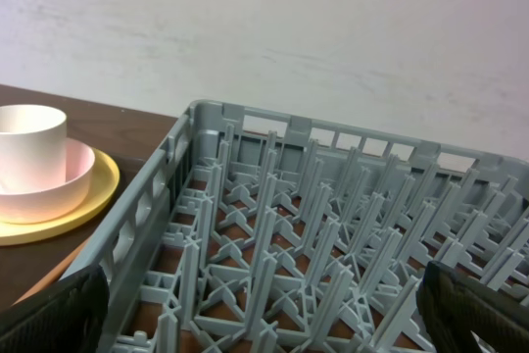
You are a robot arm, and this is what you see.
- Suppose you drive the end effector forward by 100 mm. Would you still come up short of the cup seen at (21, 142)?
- yes
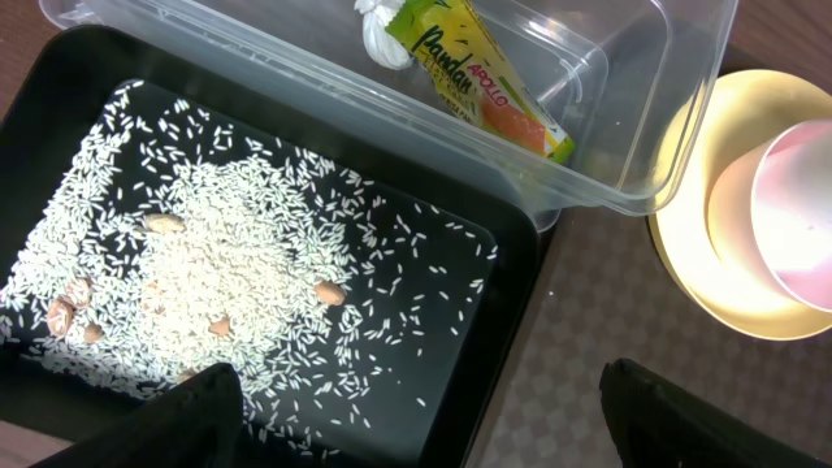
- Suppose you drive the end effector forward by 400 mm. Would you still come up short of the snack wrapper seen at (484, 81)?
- no
